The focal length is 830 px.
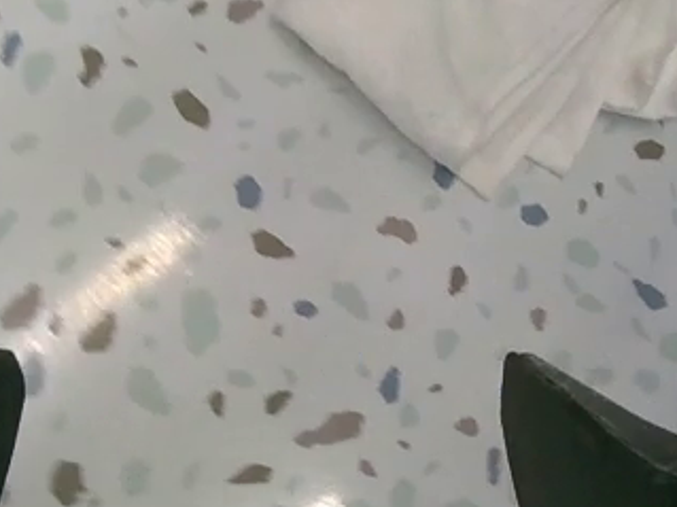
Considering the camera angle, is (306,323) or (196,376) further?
(306,323)

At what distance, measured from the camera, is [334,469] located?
338 millimetres

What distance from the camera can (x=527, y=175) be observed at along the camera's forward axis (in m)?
0.42

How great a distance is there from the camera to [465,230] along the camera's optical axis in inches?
15.66

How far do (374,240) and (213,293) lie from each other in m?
0.08

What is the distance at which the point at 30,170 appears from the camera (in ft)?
1.08

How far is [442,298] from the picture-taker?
0.38m

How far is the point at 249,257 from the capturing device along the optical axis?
0.35 meters

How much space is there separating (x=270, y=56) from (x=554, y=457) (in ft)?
0.99

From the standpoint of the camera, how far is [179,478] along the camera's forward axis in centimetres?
31.5

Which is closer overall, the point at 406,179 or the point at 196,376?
the point at 196,376

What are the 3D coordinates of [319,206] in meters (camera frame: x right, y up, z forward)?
(-0.009, 0.021, 0.373)

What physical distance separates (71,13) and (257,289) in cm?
14.8

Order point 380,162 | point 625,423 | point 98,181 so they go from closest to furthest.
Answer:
point 625,423, point 98,181, point 380,162

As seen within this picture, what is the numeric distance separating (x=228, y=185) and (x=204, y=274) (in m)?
0.04

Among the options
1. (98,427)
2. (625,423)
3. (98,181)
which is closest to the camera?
(625,423)

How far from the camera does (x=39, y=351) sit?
31.0 centimetres

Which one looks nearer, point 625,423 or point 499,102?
point 625,423

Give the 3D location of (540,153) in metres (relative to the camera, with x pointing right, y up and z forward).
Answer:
(0.102, 0.051, 0.424)

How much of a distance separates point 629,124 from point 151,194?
0.879ft

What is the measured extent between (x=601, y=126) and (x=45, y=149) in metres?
0.29

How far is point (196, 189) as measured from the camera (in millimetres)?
354

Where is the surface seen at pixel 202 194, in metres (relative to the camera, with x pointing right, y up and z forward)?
(-0.059, 0.026, 0.355)
